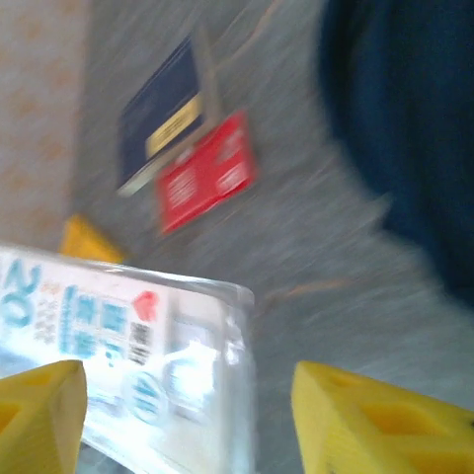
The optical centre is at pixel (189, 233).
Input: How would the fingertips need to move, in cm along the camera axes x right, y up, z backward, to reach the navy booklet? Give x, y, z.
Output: -3.6, 18.6, -38.8
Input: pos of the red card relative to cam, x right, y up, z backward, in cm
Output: 1.7, 7.0, -41.3
